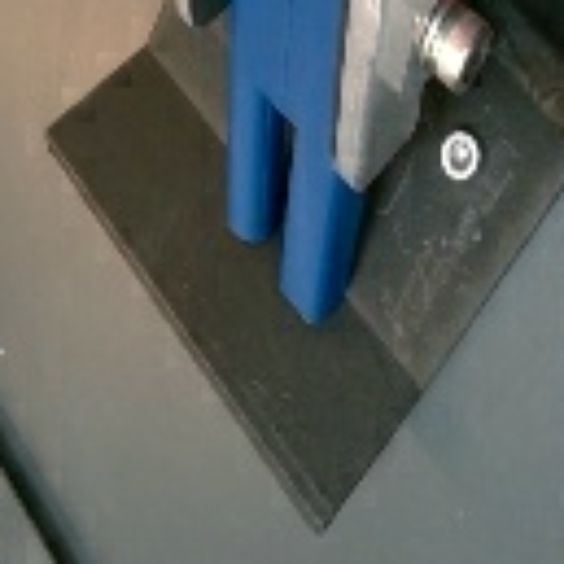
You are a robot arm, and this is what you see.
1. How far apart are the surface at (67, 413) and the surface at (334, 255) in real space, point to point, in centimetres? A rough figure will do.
Close to 14 centimetres.
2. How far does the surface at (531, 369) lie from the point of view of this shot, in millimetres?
183 millimetres, roughly.
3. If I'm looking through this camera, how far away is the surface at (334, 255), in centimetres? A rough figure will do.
Estimated at 18 centimetres.
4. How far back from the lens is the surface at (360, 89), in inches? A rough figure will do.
Maybe 5 inches.
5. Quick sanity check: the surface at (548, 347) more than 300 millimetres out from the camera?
no
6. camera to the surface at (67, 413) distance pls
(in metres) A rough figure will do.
About 0.27 metres from the camera.
